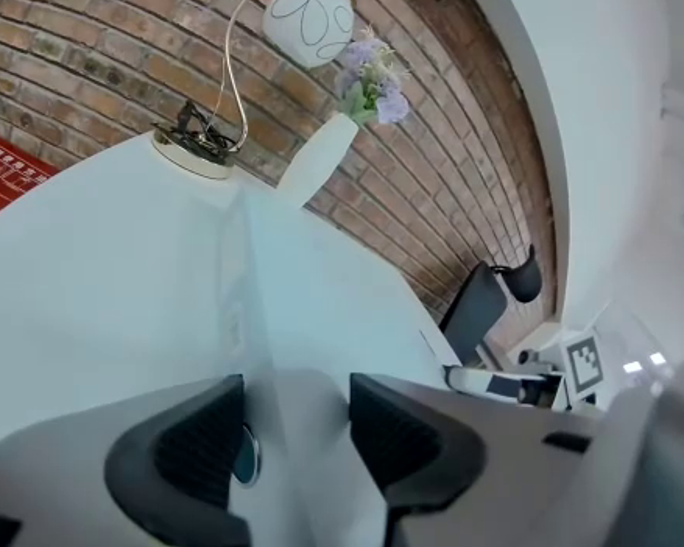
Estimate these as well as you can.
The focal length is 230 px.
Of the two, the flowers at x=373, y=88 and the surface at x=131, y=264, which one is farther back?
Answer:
The flowers at x=373, y=88.
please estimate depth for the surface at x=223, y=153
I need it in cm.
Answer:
33.6 centimetres.
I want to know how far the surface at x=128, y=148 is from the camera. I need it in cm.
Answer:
21.6 centimetres.
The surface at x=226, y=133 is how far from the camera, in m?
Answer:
0.417 metres.
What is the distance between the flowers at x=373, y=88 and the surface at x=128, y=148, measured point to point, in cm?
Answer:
37.7 centimetres.
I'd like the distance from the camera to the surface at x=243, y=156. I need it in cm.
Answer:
46.2 centimetres.
